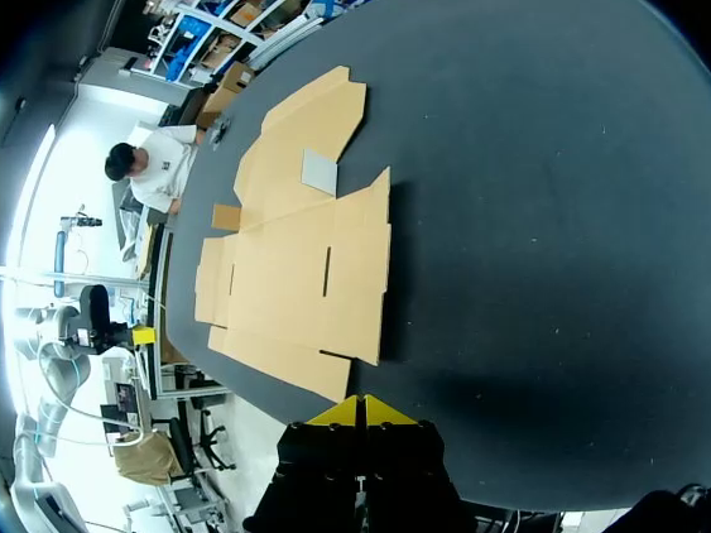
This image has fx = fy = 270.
**Which lies at a shorter distance from the camera: the box at column 301, row 251 or the point at column 154, row 407? Return JSON.**
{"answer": "box at column 301, row 251"}

**Which lies at a shorter distance from the camera: the point at column 518, row 177 or the point at column 361, row 99? Return JSON.**
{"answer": "point at column 518, row 177"}

**Which lies at a shorter distance from the camera: the point at column 137, row 243 or the point at column 265, row 342? Return JSON.**
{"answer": "point at column 265, row 342"}

**Which lies at a shorter distance from the camera: the point at column 262, row 191 or the point at column 400, row 408? Return JSON.**
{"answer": "point at column 400, row 408"}

